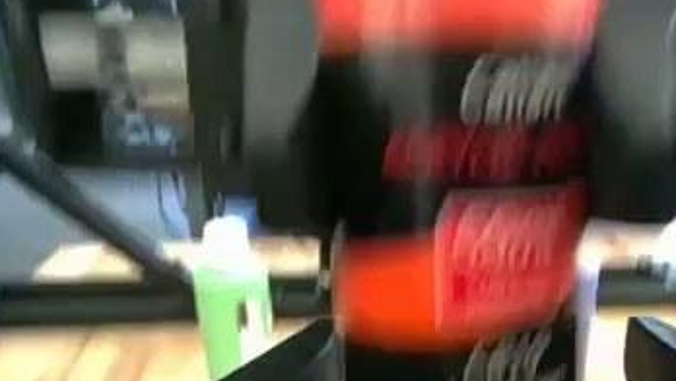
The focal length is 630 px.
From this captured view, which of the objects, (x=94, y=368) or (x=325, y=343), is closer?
(x=325, y=343)

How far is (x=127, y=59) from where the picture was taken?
14.2cm

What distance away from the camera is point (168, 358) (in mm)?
590

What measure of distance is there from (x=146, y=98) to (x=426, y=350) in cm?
9.5

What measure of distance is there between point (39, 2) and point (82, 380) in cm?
49.8

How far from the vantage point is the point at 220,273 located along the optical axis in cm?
43.6

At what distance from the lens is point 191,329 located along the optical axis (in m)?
0.634

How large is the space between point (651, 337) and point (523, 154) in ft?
0.131

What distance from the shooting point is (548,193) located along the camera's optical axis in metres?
0.075

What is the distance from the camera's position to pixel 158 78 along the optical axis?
144mm

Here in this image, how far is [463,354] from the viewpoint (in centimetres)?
7.8

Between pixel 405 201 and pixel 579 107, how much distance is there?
24mm

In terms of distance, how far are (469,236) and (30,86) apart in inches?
4.12

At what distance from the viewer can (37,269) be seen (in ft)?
2.539

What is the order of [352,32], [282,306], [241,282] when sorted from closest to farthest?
[352,32], [241,282], [282,306]

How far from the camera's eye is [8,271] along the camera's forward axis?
70.0cm

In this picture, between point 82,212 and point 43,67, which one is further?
point 82,212

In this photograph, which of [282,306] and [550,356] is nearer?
[550,356]

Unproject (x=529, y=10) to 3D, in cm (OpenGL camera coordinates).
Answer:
(2.2, 2.0, -7.1)

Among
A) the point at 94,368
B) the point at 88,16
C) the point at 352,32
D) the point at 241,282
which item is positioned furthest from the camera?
the point at 94,368

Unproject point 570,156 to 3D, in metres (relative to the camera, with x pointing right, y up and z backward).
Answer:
(0.028, 0.004, -0.075)

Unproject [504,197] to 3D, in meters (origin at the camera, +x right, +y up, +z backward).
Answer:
(0.020, -0.001, -0.074)
